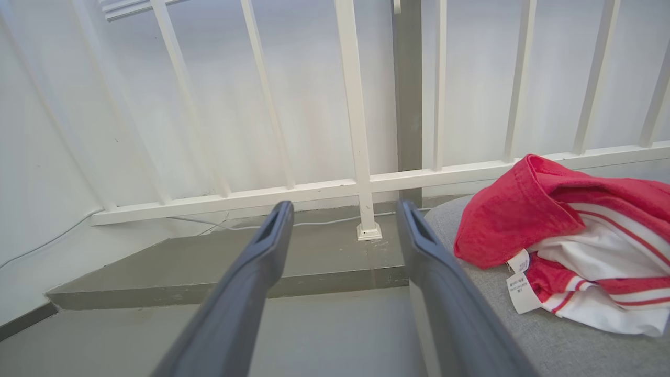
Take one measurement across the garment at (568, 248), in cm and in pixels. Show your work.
Real size ≈ 12.4 cm
Edges: (554, 313), (585, 173)
Size in pixels = sqrt((585 - 554)^2 + (313 - 173)^2) = 143 px
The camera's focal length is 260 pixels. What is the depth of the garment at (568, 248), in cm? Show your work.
Depth = focal length * real size / size in pixels = 260 * 12.4 / 143 = 22.5 cm
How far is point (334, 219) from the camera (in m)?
0.905
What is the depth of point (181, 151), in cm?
93.1
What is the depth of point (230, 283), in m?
0.072
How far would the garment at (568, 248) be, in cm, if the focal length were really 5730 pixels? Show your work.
Depth = focal length * real size / size in pixels = 5730 * 12.4 / 143 = 496.9 cm
